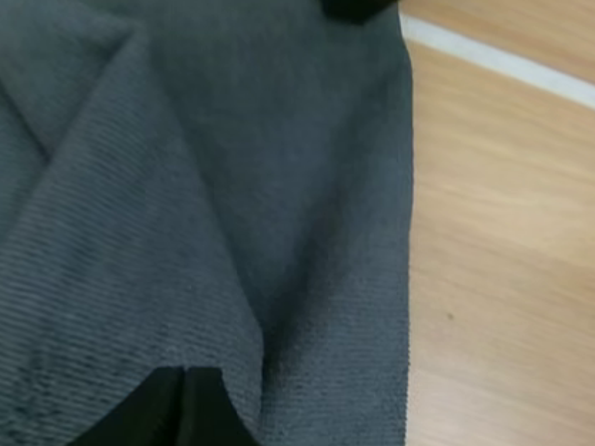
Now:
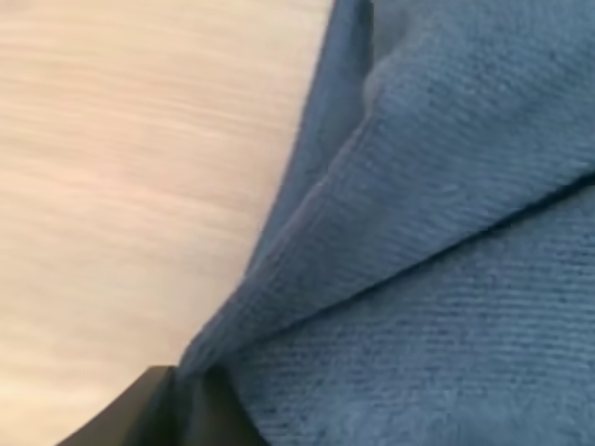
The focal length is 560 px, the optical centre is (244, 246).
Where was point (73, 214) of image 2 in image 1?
out of view
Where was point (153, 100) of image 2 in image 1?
out of view
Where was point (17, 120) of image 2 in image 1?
out of view
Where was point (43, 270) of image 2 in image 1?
out of view
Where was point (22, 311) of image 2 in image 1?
out of view
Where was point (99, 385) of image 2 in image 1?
out of view
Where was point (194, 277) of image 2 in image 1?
out of view
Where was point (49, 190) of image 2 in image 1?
out of view
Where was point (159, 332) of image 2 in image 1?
out of view
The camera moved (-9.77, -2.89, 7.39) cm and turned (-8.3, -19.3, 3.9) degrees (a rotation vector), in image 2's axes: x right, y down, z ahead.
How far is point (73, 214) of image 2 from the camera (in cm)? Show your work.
Match in image 1: out of view, so can't triangulate
Depth: about 18.4 cm
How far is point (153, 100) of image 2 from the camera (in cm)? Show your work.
Match in image 1: out of view, so can't triangulate
Depth: about 18.3 cm
